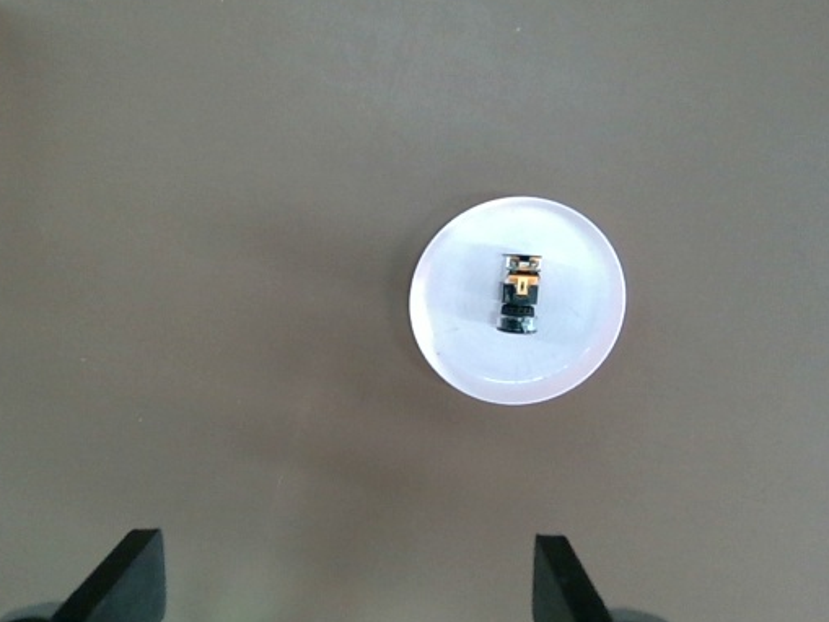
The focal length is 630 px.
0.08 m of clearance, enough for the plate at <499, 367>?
no
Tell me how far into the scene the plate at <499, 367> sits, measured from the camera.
57.6 cm
